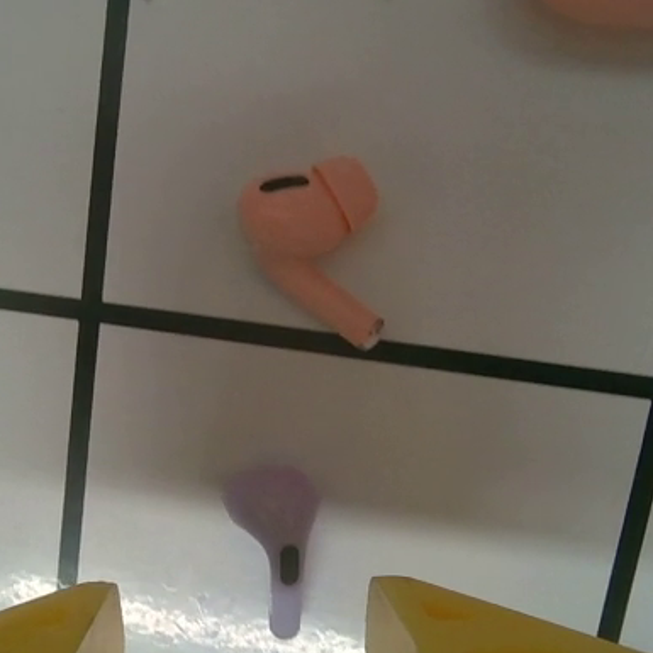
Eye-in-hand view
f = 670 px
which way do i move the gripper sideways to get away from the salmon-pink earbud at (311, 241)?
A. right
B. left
B. left
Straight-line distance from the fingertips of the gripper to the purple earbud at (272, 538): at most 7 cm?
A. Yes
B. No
A. Yes
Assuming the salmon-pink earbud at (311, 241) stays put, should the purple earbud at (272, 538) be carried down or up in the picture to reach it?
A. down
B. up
B. up
